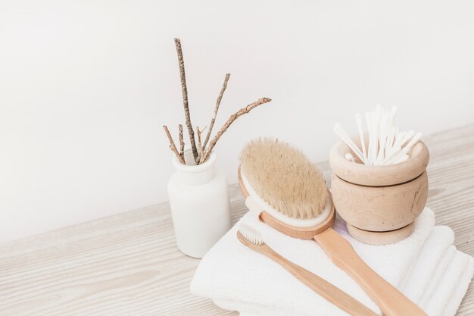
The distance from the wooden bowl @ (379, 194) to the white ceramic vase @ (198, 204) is 20.7 cm.
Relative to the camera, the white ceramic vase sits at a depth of 90.0 cm.
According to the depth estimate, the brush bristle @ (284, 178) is 88.1 cm from the camera.
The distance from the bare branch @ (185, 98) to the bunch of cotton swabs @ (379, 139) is 21.5 cm.
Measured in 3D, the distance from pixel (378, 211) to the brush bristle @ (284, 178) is 11.8 cm.
